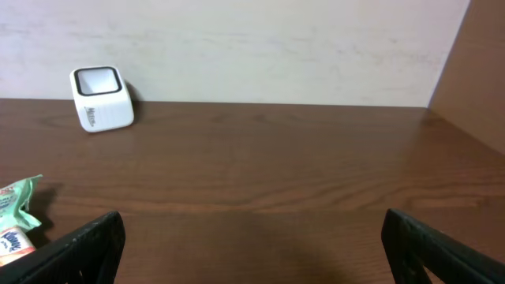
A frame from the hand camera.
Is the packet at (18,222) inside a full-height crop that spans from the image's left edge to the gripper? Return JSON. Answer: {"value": "yes"}
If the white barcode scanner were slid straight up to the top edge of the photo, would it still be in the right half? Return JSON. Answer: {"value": "no"}
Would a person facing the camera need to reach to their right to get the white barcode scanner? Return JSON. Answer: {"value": "yes"}
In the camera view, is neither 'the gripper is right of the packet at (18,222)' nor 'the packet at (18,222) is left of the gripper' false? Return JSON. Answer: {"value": "yes"}
